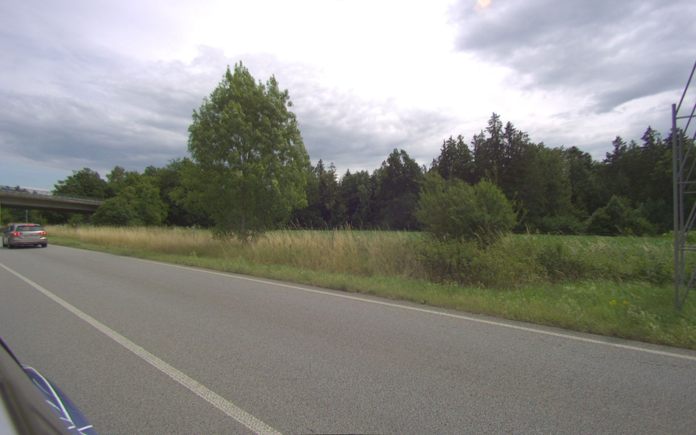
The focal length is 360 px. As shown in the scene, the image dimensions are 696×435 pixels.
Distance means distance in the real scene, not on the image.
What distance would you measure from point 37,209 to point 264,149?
270 ft

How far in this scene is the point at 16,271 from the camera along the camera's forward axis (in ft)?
37.9

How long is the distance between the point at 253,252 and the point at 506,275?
1028 cm

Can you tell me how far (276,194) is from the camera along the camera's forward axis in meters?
16.9

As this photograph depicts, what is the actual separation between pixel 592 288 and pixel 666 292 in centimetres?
132

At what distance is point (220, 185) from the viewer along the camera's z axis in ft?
58.2

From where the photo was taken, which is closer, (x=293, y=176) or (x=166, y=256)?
(x=166, y=256)

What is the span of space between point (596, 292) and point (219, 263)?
1151 cm

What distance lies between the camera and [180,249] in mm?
18133

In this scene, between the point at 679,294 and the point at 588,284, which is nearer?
the point at 679,294

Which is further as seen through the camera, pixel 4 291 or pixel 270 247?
pixel 270 247

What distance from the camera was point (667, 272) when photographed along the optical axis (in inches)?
324

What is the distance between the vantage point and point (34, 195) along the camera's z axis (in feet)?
222

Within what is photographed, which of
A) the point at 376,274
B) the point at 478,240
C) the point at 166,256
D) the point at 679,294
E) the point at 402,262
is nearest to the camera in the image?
the point at 679,294

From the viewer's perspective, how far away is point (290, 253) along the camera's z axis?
13812 mm

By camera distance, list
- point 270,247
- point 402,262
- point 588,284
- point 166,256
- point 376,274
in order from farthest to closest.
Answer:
point 166,256
point 270,247
point 402,262
point 376,274
point 588,284

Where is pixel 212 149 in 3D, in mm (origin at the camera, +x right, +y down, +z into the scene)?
(-6556, -3266, 18196)

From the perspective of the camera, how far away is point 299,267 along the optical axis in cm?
1249

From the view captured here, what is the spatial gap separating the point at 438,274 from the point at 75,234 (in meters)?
39.7

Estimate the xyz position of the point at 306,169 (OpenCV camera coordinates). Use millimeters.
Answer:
(-1961, -2468, 19522)

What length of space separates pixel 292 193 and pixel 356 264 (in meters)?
8.04

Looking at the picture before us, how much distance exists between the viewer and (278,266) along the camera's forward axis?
12.9m

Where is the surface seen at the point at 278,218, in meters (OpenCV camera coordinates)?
(-3.19, 0.10, 18.00)
